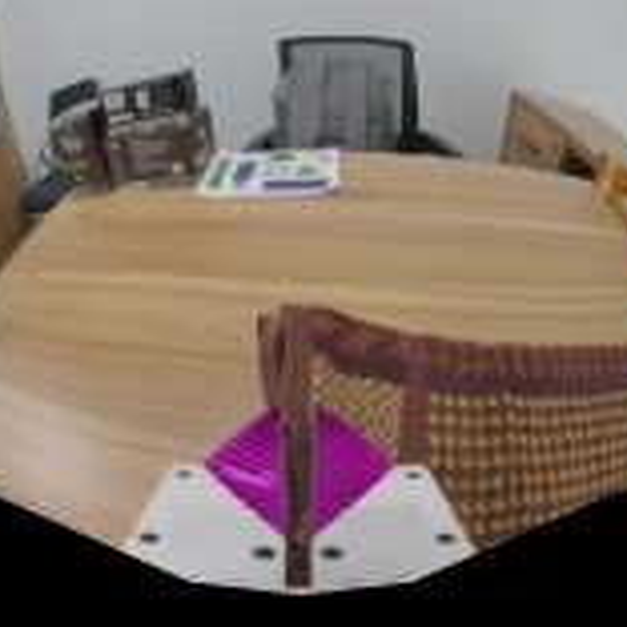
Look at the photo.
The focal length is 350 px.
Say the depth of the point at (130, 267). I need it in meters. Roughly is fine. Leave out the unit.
0.35
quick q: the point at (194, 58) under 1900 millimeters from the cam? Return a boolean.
true
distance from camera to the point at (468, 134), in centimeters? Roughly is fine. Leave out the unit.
144
